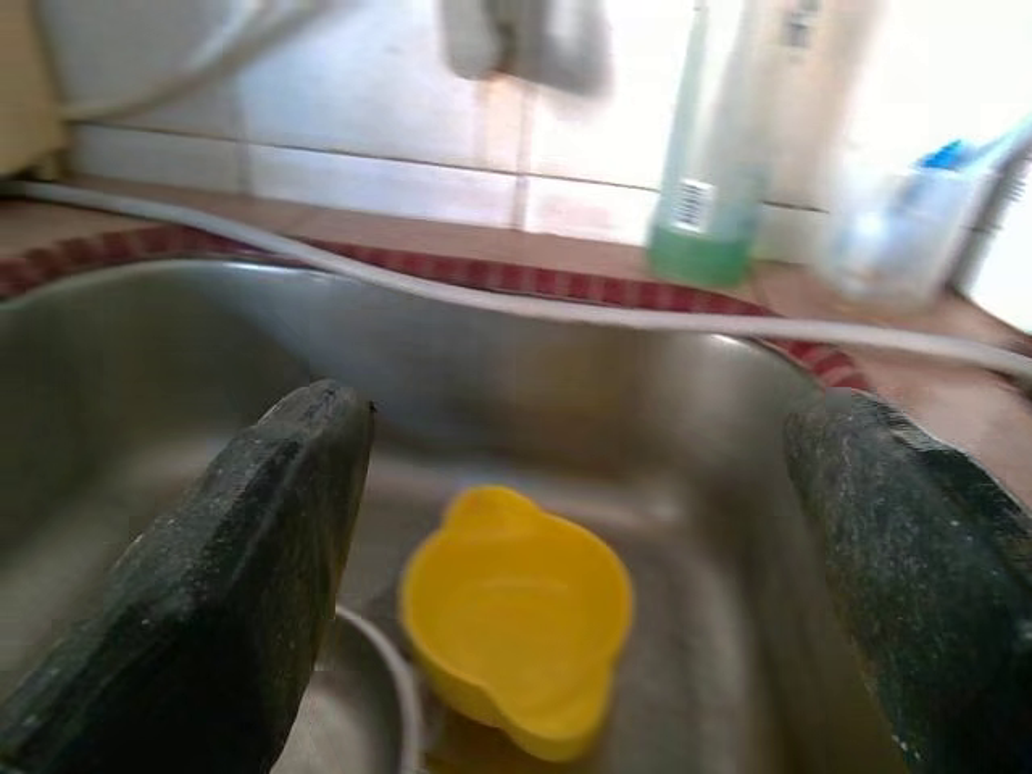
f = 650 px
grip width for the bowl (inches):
4.2
